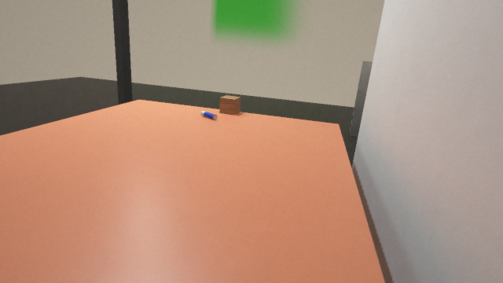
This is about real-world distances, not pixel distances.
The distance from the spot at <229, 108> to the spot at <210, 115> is 109 millimetres.
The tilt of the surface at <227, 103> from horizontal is 90 degrees.
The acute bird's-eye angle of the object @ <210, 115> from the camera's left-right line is 43 degrees.
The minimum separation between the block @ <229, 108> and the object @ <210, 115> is 73 millimetres.
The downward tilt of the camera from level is 18 degrees.
